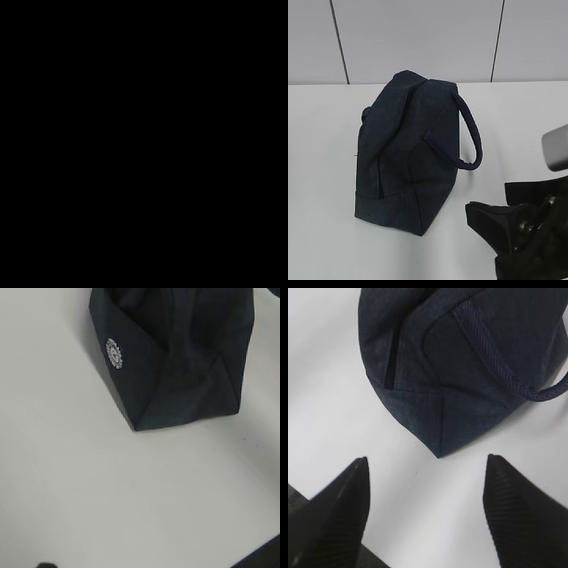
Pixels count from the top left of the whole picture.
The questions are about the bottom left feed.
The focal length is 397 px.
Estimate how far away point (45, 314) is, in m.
0.53
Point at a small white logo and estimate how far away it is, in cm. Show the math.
Pixel: (113, 352)
Edge pixels: (109, 338), (119, 368)
Size in pixels = sqrt((119 - 109)^2 + (368 - 338)^2) = 32 px
True size: about 3.3 cm
Depth = focal length * true size / size in pixels = 397 * 3.3 / 32 = 40.9 cm
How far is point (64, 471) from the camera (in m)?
0.40
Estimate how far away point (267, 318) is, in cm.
52.1
